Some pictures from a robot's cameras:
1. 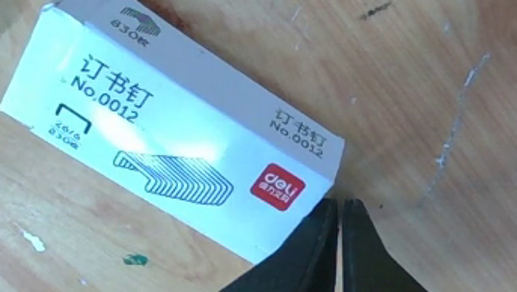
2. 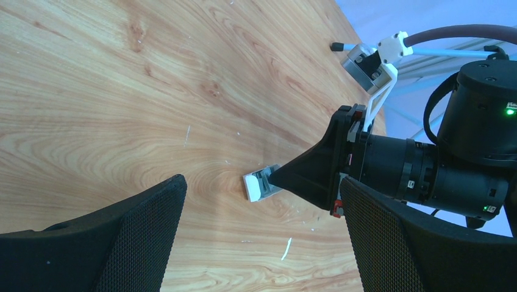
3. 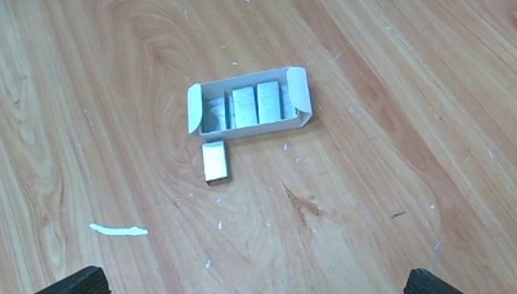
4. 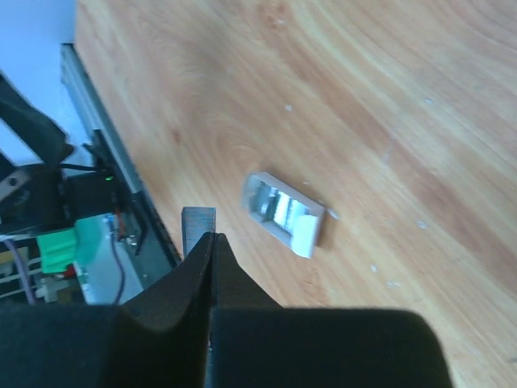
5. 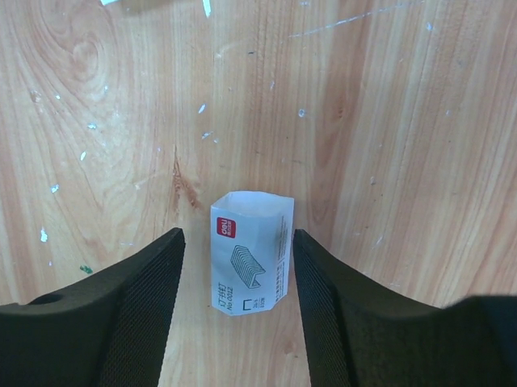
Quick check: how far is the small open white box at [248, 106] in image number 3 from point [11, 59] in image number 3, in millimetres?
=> Around 169 millimetres.
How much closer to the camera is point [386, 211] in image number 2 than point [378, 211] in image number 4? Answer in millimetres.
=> 108 millimetres.
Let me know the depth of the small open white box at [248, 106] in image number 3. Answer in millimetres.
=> Around 307 millimetres.
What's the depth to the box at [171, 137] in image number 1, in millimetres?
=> Around 127 millimetres.
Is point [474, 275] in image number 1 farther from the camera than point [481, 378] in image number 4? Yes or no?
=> No.
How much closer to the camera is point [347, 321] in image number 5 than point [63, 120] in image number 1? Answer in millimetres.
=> 65 millimetres.
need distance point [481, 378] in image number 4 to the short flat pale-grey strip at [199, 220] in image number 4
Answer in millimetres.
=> Around 146 millimetres.
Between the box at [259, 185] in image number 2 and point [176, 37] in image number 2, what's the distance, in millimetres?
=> Around 178 millimetres.
